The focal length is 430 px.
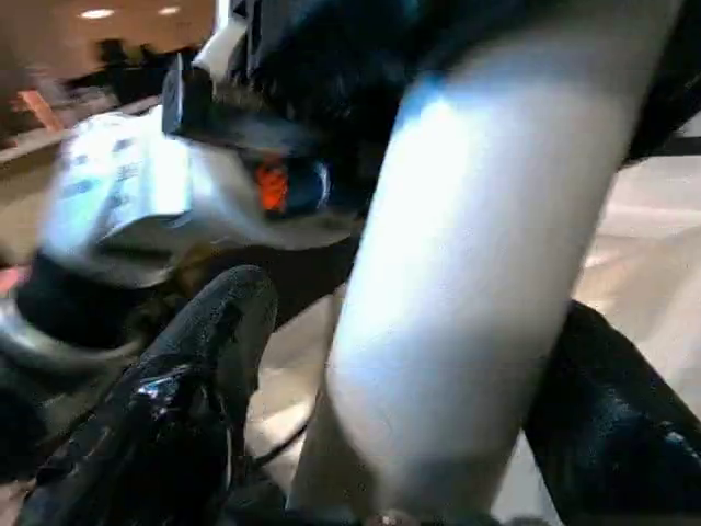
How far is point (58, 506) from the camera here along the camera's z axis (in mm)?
52

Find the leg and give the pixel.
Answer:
(471, 274)
